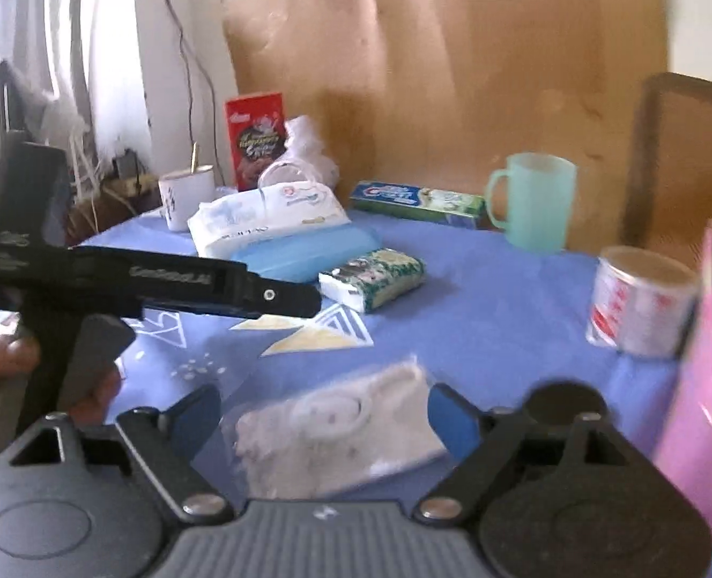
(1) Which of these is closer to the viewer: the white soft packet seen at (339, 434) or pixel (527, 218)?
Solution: The white soft packet seen at (339, 434) is the nearer one.
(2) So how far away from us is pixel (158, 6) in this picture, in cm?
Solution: Estimated at 67.5 centimetres.
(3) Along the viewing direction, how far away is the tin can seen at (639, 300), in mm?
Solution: Somewhere near 236 millimetres.
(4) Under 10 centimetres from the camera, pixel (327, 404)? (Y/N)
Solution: N
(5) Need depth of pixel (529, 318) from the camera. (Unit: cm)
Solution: It's about 29.2 centimetres away.
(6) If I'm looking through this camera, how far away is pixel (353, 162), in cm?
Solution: Looks like 69.8 centimetres.
